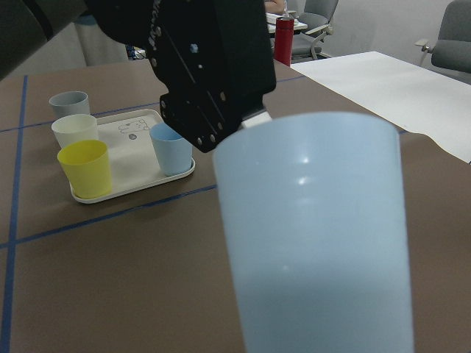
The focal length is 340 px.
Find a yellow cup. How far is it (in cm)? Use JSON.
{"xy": [84, 172], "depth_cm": 53.1}
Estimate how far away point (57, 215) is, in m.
0.548
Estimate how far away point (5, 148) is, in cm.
72.2
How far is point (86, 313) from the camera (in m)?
0.406
